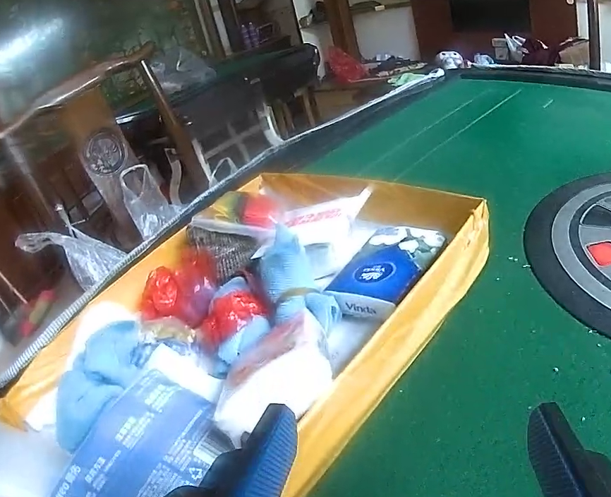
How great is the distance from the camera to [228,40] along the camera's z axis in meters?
3.237

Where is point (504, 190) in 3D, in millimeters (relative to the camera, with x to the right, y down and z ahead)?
(166, -53, 340)

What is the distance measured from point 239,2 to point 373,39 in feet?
4.102

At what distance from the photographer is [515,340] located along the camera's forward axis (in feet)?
0.689

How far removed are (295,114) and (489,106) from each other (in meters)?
2.376

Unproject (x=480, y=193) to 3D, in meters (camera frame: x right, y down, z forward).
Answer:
(0.145, -0.049, 0.344)

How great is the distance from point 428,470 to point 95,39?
322.7 cm

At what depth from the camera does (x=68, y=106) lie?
76.5 centimetres

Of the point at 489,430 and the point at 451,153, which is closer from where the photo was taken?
the point at 489,430

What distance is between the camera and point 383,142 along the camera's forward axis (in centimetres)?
50.0

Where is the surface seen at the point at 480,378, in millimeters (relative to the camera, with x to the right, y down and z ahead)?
(87, 65, 199)

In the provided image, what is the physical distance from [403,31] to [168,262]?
275.1cm

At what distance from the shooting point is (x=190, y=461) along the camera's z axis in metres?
0.179

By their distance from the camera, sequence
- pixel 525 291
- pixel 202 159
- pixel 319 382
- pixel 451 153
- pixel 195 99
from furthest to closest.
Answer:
pixel 195 99 > pixel 202 159 > pixel 451 153 > pixel 525 291 > pixel 319 382

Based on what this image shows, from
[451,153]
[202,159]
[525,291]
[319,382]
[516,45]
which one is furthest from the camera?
[516,45]

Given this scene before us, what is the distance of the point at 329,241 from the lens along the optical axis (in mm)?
302

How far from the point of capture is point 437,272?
0.219m

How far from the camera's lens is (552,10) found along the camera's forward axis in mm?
1821

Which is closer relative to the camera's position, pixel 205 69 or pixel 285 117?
pixel 205 69

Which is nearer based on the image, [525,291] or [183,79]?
[525,291]

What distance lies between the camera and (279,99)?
6.534ft

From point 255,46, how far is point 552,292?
137.39 inches

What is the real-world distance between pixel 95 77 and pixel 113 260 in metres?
0.388
